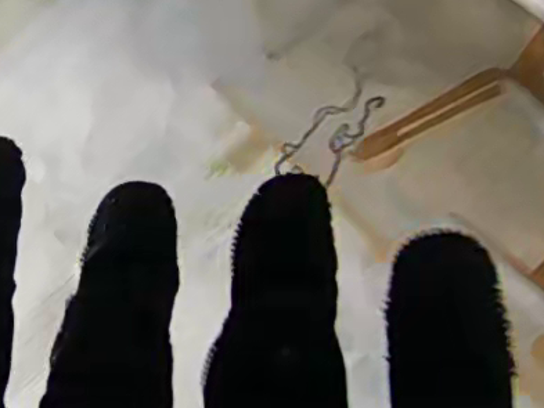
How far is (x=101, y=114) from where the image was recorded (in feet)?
2.447

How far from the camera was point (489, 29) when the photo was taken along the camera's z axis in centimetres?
73.8

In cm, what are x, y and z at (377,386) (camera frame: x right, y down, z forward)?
(7.5, 14.2, 65.4)

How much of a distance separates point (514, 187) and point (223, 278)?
9.80 inches

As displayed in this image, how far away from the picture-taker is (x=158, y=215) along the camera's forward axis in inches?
5.68

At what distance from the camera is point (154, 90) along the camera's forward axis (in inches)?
29.35

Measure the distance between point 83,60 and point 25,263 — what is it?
8.69 inches

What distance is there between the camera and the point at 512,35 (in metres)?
0.735

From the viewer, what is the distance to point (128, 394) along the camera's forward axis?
0.119m

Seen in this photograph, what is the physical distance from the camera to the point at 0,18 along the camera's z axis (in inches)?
31.37

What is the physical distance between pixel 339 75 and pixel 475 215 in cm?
16.7

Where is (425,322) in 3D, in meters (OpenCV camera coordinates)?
(0.021, 0.017, 0.123)

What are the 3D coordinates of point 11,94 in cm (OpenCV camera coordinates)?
(-27.5, -11.5, 76.8)

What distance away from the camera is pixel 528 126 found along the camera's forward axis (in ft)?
2.328

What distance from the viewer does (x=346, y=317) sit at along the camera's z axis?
2.198 ft
